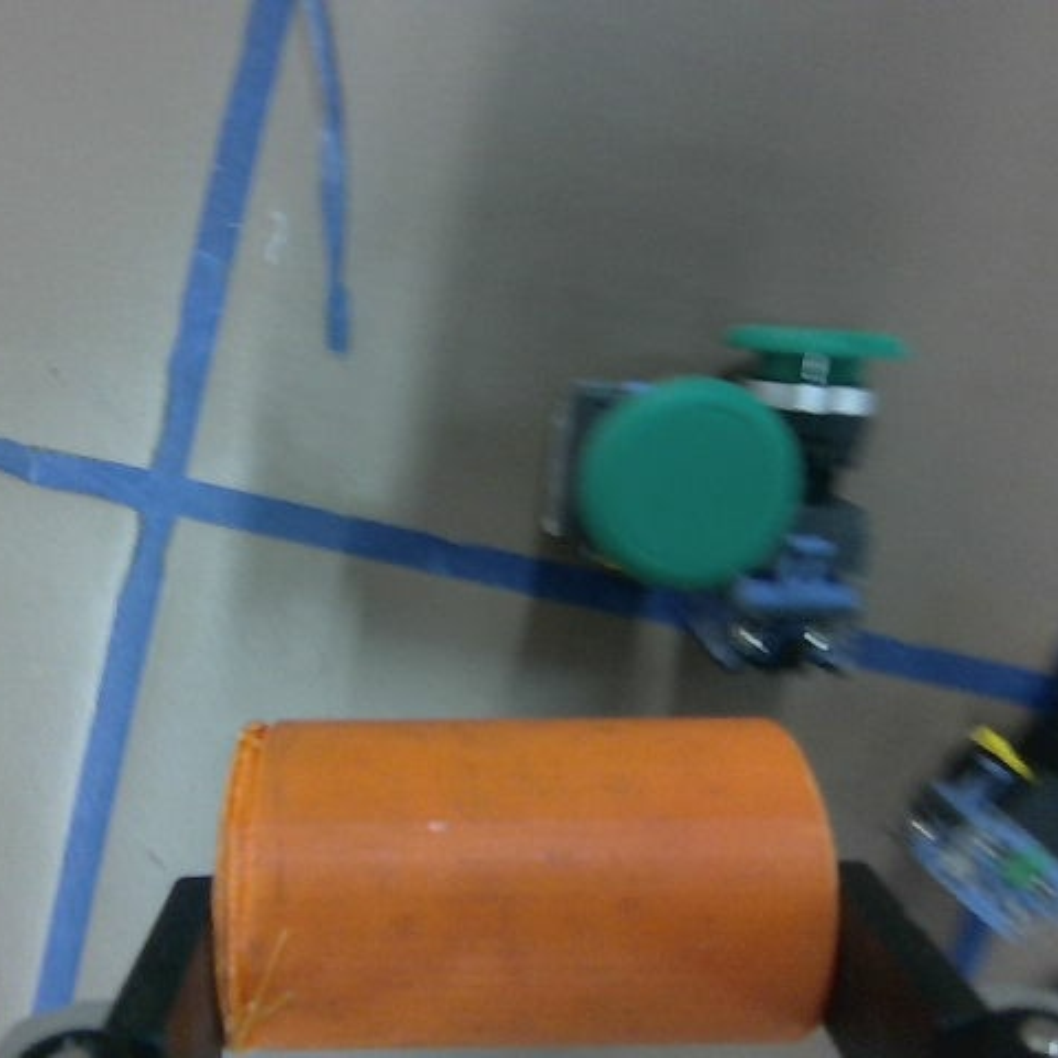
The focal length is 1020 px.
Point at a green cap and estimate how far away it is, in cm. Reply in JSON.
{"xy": [691, 483], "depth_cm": 18.1}
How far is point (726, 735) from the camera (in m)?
0.148
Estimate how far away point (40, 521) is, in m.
0.253
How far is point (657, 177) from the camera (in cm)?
24.7
